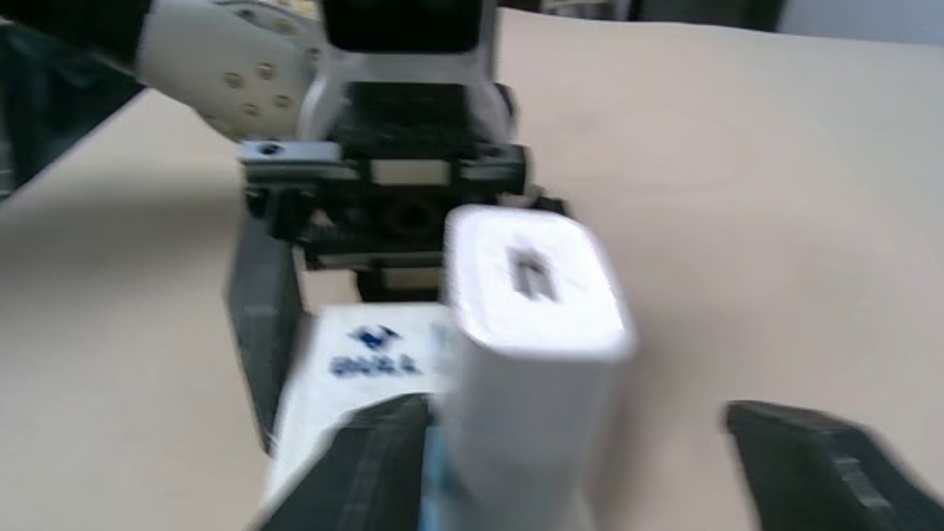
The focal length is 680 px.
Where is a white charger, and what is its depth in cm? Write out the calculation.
Pixel: (545, 340)
Edge pixels: (449, 387), (615, 392)
Size in the image = sqrt((615 - 449)**2 + (392 - 387)**2) = 166 px
Real size ~ 2.5 cm
Depth = focal length * real size / size in the image = 680 * 2.5 / 166 = 10.2 cm
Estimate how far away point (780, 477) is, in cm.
8.8
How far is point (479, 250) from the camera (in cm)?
11.3
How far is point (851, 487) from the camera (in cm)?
7.1
